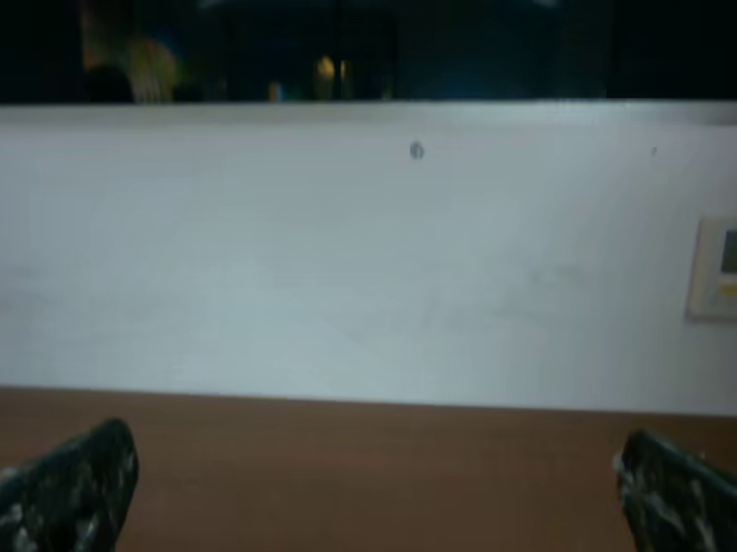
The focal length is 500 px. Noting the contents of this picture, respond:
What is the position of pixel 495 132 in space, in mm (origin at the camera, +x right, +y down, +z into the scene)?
(149, -169, 581)

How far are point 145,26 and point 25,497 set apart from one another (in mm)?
658

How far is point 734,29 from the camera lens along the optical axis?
54.8cm

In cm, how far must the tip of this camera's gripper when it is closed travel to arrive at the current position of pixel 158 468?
53.7

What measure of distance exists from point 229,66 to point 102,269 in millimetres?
318

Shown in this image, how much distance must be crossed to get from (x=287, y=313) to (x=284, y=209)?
138 mm

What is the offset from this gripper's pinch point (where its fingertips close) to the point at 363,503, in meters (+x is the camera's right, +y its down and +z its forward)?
(-0.007, 0.188, 0.392)

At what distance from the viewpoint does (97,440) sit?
83mm

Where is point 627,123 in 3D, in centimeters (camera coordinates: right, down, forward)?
(29.8, -17.6, 56.3)

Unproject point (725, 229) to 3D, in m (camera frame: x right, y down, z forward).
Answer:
(0.420, -0.055, 0.571)

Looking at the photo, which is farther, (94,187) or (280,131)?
(94,187)

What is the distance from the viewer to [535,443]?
58.2 cm

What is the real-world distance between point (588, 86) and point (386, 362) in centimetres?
42.3

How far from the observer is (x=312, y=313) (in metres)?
0.66

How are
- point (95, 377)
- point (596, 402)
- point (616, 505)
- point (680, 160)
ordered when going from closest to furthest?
point (616, 505) < point (680, 160) < point (596, 402) < point (95, 377)

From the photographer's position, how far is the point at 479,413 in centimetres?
65.1

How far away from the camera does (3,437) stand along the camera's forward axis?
1.990ft

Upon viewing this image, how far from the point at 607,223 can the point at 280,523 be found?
489mm

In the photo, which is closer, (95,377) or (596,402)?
(596,402)

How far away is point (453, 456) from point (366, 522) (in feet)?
0.46

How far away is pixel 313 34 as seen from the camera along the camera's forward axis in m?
0.58

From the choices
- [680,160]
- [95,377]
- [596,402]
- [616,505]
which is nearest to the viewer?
[616,505]

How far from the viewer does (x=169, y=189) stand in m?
0.64

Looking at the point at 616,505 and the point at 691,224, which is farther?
the point at 691,224

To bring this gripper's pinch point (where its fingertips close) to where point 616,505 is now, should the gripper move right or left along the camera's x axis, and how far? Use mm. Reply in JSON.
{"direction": "right", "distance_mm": 241}

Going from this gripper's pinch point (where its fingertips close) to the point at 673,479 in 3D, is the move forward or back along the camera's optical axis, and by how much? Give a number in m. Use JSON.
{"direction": "back", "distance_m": 0.017}

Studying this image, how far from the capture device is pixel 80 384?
2.368ft
